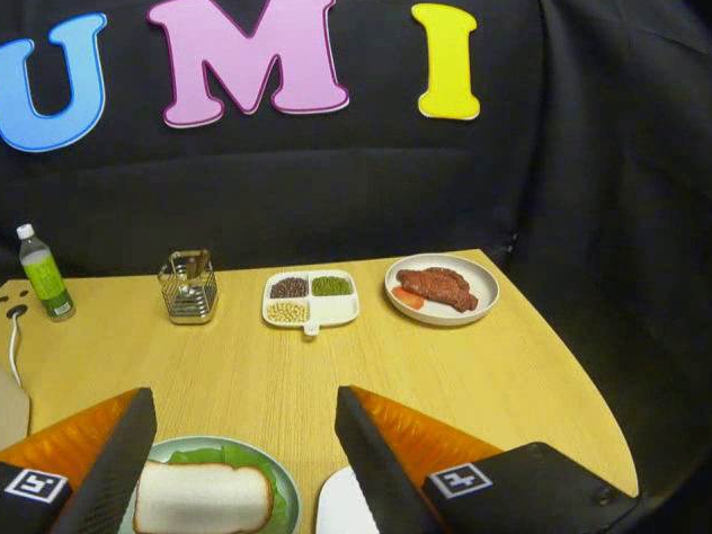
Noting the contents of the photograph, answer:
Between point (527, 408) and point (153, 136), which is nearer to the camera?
point (527, 408)

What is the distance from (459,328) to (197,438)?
422 millimetres

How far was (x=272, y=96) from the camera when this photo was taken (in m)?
0.597

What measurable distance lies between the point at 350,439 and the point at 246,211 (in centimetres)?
65.1

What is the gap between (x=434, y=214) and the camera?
0.815 meters

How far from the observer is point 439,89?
66.9cm

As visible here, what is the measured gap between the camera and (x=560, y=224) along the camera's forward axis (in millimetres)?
833

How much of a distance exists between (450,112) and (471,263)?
1.158ft

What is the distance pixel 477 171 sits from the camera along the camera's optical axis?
0.789m

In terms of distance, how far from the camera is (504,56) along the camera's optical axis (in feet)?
2.161

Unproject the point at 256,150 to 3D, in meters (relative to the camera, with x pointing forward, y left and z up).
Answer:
(0.645, 0.179, 0.253)

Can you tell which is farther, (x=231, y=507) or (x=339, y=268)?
(x=339, y=268)

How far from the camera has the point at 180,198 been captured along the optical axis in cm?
65.9

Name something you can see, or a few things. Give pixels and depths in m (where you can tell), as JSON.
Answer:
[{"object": "white tray", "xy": [345, 518], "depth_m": 0.285}, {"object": "wire mesh holder", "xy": [189, 287]}, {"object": "wooden table", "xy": [251, 372], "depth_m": 0.478}, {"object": "green-labelled bottle", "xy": [45, 273], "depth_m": 0.485}]

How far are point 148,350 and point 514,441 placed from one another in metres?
0.542

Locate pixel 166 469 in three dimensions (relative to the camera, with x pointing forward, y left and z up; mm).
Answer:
(295, 177, -250)

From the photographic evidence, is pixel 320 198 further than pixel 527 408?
Yes

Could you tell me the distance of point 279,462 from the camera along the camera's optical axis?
353mm
